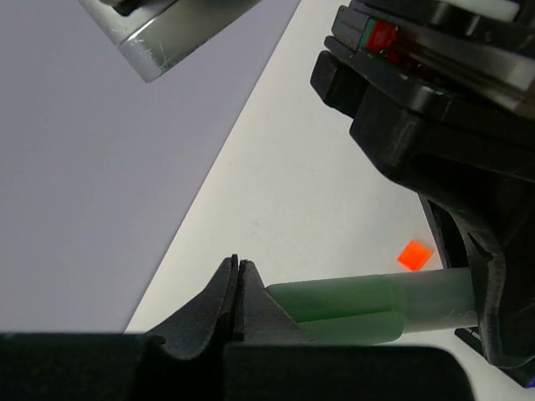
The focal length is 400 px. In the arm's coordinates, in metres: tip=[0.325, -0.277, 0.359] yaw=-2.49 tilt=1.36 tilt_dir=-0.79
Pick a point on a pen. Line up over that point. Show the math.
Pen: pixel (529, 376)
Where the gripper would land: (425, 360)
Offset right in the image ≈ 0.090 m
Offset up in the image ≈ -0.019 m
Image right, in the arm's axes = (cos(yaw), sin(yaw)) = (cos(-2.49), sin(-2.49)) = (-0.795, -0.606)
Image up, in the arm's axes = (-sin(yaw), cos(yaw)) = (0.606, -0.795)
Move = offset right * image right + offset up * image up = 0.090 * (-0.795, -0.606) + (-0.019) * (0.606, -0.795) = (-0.083, -0.039) m
Target = tip + move = (0.325, -0.277) + (-0.083, -0.039) = (0.242, -0.316) m
Distance to move = sqrt((-0.083)^2 + (-0.039)^2) = 0.092 m
Lined up to begin with (within 0.02 m)? 0.092 >= 0.02, so no
